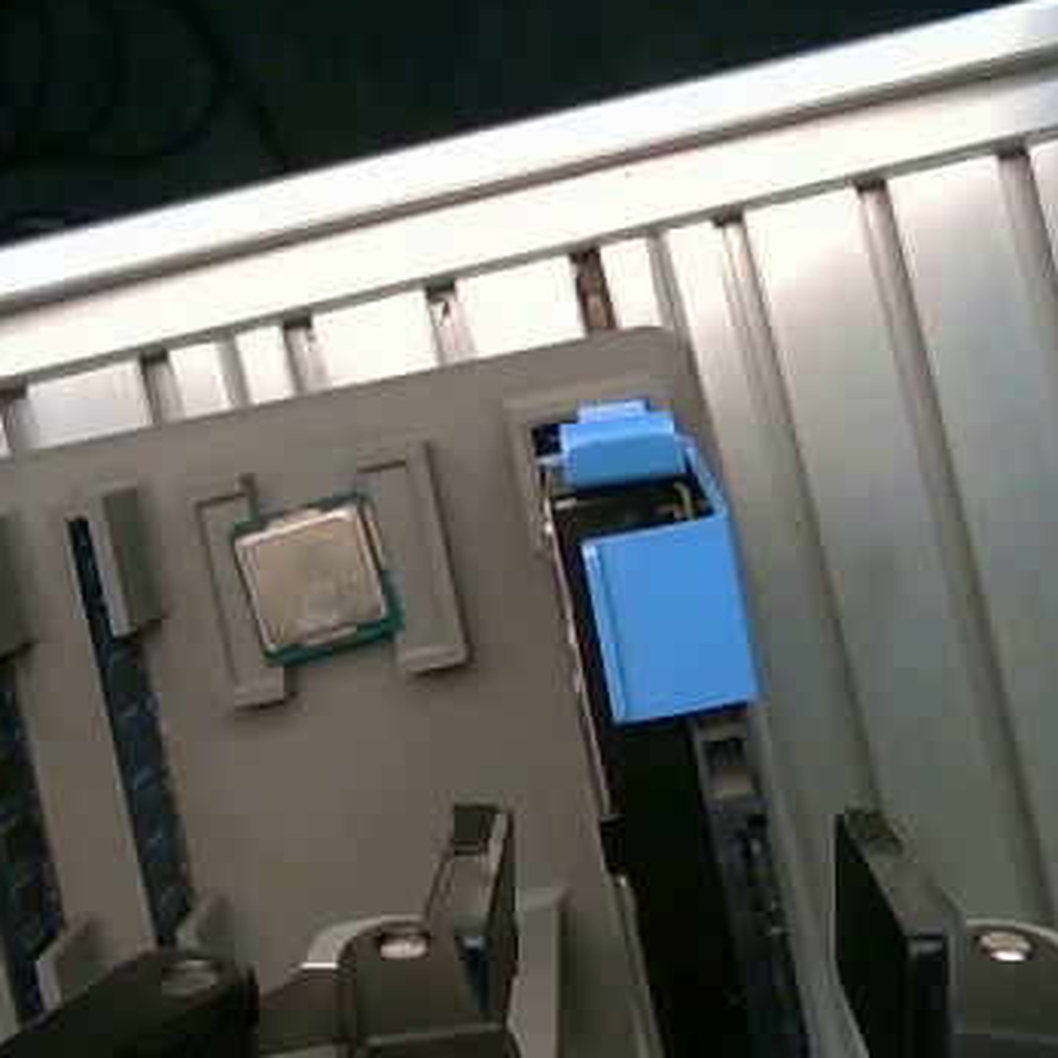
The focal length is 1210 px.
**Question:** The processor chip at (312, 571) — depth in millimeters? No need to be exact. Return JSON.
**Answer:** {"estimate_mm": 306}

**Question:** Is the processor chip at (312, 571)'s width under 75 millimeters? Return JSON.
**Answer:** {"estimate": true}

